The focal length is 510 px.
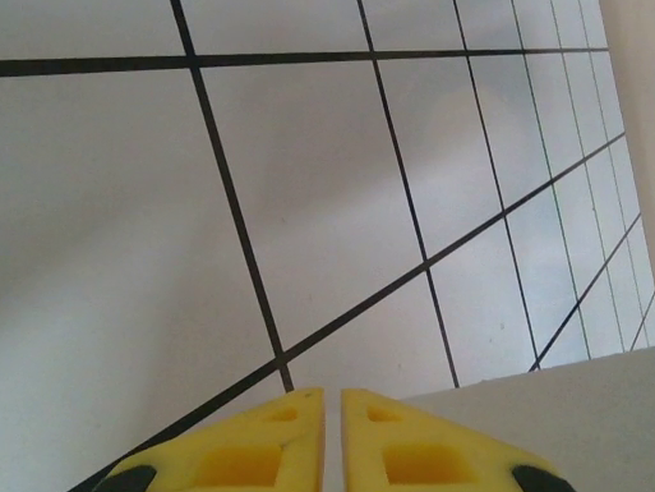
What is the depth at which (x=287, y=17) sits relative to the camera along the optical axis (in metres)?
0.19

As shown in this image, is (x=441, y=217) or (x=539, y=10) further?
(x=539, y=10)

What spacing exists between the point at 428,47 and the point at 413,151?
0.07 m

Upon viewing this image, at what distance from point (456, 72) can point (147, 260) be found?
0.22 meters

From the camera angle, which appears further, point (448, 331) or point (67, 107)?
point (448, 331)

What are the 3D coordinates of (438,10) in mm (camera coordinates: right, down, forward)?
(62, -132, 277)

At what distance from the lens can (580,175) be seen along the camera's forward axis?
44.2cm

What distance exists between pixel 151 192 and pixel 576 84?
0.45 m

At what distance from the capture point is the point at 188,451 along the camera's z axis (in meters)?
0.07

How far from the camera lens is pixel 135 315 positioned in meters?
0.13

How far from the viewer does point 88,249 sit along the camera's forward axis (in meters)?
0.13

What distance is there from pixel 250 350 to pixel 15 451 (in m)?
0.07

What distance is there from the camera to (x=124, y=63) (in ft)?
0.45

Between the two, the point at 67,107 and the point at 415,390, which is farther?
the point at 415,390

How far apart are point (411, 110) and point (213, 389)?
0.533 feet

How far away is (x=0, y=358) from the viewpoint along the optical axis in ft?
0.36

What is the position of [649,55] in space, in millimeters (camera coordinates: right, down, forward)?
(385, -228, 593)

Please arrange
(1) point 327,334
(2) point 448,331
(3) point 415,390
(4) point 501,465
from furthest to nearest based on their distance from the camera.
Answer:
1. (2) point 448,331
2. (3) point 415,390
3. (1) point 327,334
4. (4) point 501,465

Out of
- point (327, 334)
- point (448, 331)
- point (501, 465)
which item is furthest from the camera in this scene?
point (448, 331)

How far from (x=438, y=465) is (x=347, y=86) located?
16.9 centimetres

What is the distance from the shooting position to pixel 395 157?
0.23 meters

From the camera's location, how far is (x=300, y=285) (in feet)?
0.59

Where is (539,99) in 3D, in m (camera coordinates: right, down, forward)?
(0.163, -0.113, 0.384)
